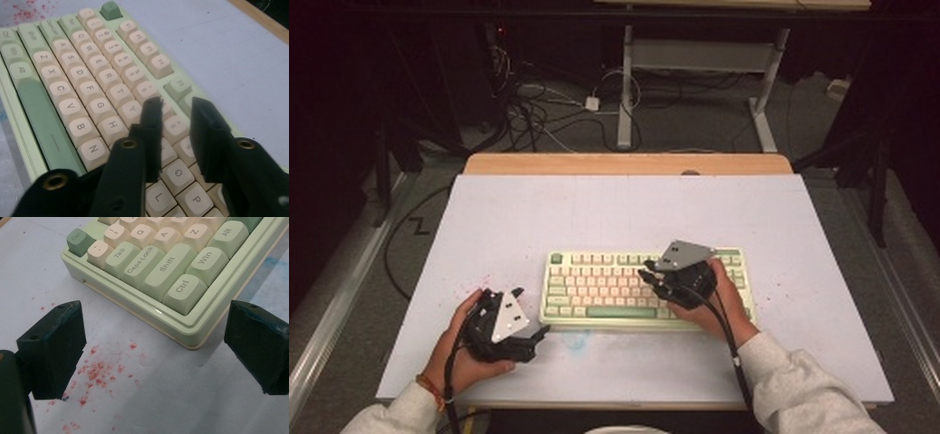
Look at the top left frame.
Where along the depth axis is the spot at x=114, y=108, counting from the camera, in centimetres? 15.5 centimetres
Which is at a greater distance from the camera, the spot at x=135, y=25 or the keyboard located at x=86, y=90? the spot at x=135, y=25
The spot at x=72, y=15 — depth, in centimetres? 20.4 centimetres
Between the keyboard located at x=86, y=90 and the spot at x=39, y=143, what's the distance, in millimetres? 49 millimetres
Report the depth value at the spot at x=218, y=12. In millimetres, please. 326 millimetres
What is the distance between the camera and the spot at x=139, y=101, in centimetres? 15.6 centimetres
